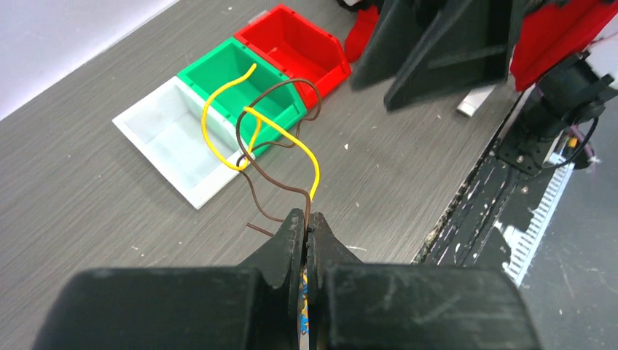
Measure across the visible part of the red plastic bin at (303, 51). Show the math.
Real size ≈ 18.9 cm
Edge pixels: (258, 19), (344, 80)
Size in pixels = √((344 - 258)² + (80 - 19)²) = 105 px
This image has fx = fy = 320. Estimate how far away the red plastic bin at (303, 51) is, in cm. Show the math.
Depth = focal length × real size / size in pixels = 320 × 18.9 / 105 = 57.6 cm
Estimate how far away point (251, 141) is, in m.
0.49
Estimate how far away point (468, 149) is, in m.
0.55
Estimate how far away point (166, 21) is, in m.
0.67
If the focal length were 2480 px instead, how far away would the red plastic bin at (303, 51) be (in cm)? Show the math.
Depth = focal length × real size / size in pixels = 2480 × 18.9 / 105 = 446.4 cm
